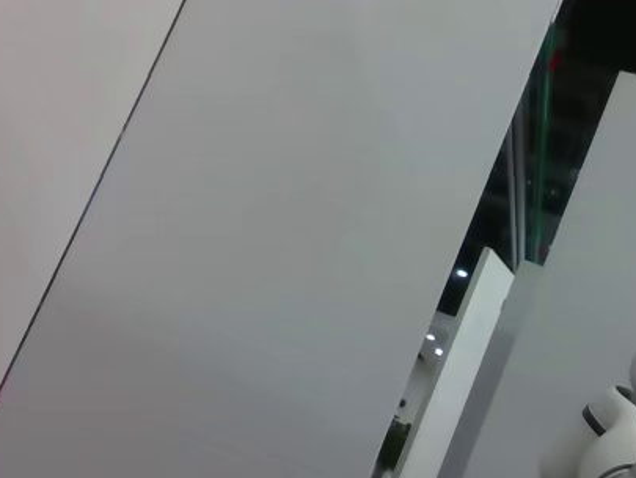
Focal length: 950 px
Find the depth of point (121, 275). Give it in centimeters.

101.6 centimeters.

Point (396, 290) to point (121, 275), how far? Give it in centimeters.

They're about 28.8 centimeters apart.

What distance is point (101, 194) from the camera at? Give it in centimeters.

Approximately 103.0 centimeters.

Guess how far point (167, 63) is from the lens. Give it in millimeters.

Somewhere near 1051 millimeters.

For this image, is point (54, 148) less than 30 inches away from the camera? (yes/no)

No

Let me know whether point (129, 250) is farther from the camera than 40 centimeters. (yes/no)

Yes

